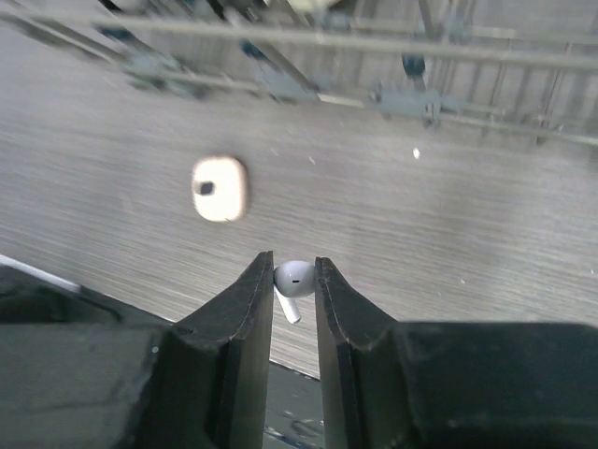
Prompt: Tell me the distance from the viewpoint to the spot at (261, 267).
Response: roughly 12.9cm

Prompt: distance from camera to the spot at (504, 196)?
Response: roughly 24.5cm

Prompt: Is the spot at (548, 303) in front of the spot at (158, 253), as seen from the camera?
Response: yes

Prompt: Depth reading at the spot at (5, 134)?
Response: roughly 43.3cm

Prompt: Does the camera see the spot at (268, 129) at a greater distance than the spot at (501, 222)?
Response: yes

